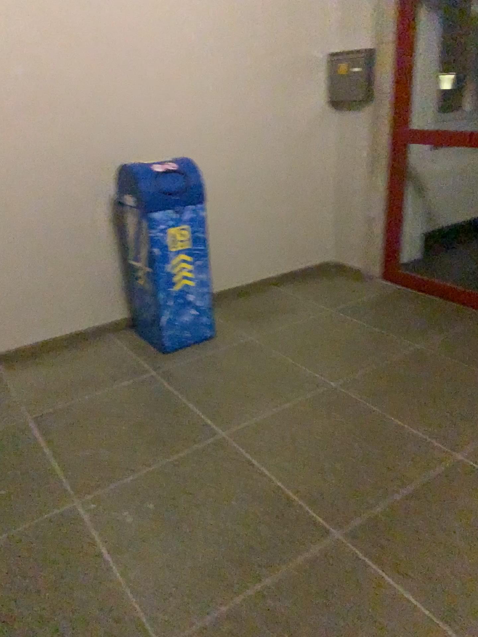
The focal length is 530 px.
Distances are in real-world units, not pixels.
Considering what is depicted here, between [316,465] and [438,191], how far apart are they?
2777 millimetres

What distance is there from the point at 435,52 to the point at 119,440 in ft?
10.5

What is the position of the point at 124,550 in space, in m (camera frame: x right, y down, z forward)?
(-0.39, 0.82, 1.80)

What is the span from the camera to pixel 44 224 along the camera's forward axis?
3.08 m

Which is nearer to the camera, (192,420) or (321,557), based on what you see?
(321,557)

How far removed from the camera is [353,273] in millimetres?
4207

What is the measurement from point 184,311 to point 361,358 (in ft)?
3.50

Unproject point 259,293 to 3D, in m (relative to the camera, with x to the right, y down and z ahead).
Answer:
(0.16, -0.13, 3.92)

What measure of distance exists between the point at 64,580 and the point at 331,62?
3.42 meters

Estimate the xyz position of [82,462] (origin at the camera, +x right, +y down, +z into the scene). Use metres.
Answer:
(-0.66, 0.64, 2.24)

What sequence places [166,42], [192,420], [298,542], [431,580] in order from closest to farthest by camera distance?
[431,580]
[298,542]
[192,420]
[166,42]

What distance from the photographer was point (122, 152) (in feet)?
10.4

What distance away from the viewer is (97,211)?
10.5 feet

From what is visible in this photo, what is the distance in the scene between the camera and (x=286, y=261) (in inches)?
160

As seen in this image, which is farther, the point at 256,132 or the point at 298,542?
the point at 256,132

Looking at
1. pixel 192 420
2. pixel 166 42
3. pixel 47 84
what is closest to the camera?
pixel 192 420

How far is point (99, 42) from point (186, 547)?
2656 millimetres

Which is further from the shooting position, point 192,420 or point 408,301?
point 408,301

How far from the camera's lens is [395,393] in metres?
2.59

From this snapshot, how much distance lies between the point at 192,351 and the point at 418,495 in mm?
1590

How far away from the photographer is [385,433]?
7.58 feet

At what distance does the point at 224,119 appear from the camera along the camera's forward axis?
11.4ft

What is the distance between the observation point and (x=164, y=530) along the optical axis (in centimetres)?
187
